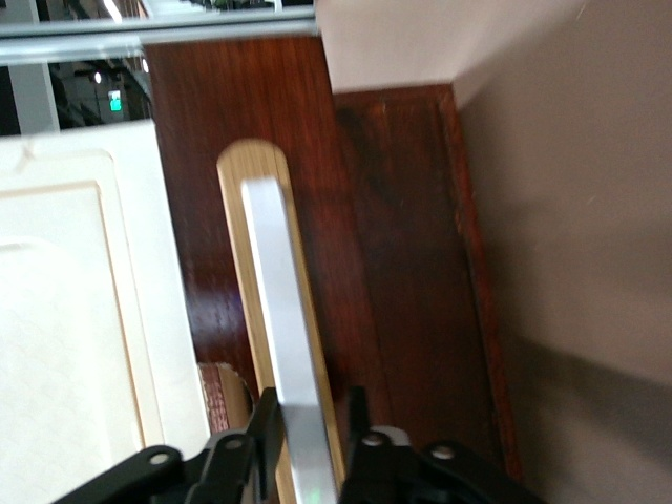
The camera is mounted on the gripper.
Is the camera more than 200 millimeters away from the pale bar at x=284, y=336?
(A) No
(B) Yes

A

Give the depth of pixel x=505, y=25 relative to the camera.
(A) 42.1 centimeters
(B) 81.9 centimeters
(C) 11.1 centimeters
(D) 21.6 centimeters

D

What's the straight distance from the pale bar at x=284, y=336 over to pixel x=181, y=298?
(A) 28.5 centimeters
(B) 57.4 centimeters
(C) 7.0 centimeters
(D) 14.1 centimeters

D

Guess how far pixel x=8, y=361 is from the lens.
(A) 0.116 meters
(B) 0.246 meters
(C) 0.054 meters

B

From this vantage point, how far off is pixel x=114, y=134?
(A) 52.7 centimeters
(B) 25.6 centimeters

B

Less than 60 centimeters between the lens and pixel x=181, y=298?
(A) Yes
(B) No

A

